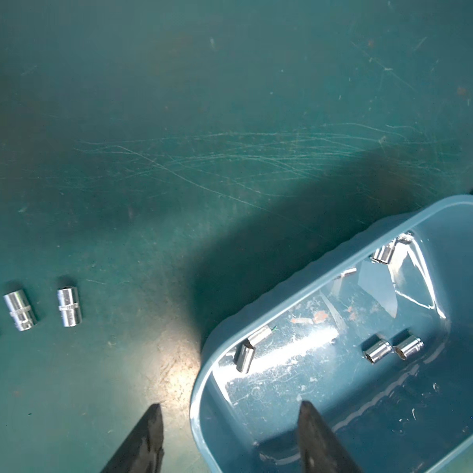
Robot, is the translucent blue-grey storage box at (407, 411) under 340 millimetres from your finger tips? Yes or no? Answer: Yes.
